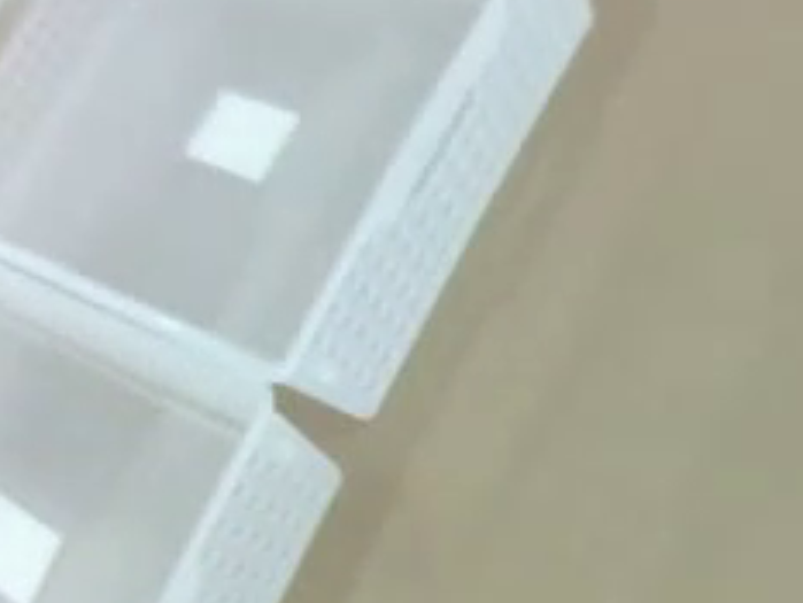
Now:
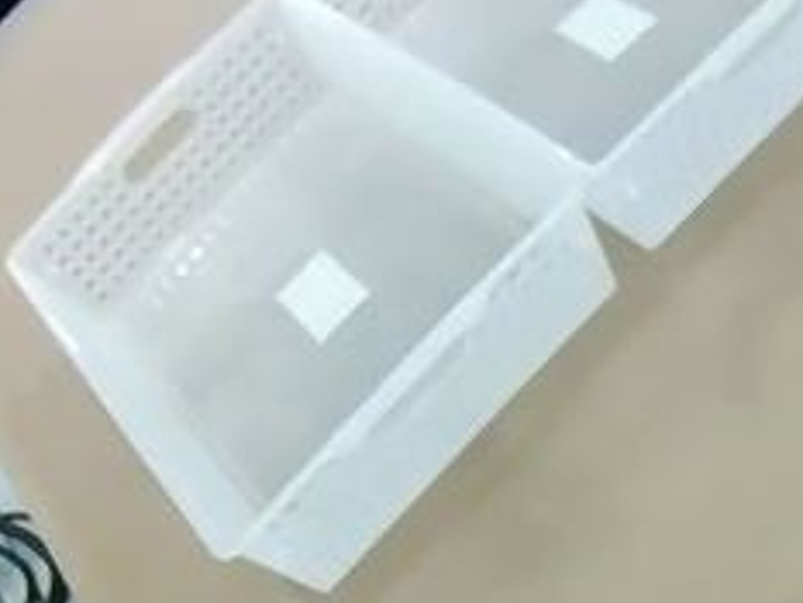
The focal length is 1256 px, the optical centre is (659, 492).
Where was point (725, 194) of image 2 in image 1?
[437, 327]
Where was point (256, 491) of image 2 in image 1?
out of view
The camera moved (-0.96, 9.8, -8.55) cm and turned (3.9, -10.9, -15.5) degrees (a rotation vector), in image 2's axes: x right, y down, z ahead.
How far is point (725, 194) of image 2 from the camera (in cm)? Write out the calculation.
In image 1: (437, 327)
Lens distortion: small
Corrected for the turn = (437, 327) rotated by (-3.9, 10.9, 15.5) degrees = (716, 394)
Shift in y = 394 − 194 = 200 px
Pixels from centre = 394 − 492 = -98 px
Depth = (focal length × move down − pixels from centre × move ahead) ÷ shift = (1256 × 9.8 − (-98) × (-8.55)) ÷ 200 = (12308.8 − 837.9) ÷ 200 = 11470.9 ÷ 200 = 57.4 cm
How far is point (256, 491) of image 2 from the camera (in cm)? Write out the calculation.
In image 1: out of view, so can't triangulate
Estimated depth ≈ 58.3 cm
